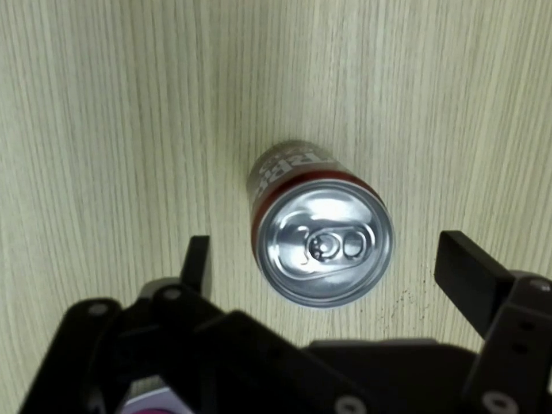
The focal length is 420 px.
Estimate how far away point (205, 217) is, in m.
0.273
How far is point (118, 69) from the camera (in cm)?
24.8
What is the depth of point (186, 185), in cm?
26.7
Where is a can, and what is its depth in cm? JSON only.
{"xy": [322, 223], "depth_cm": 16.7}
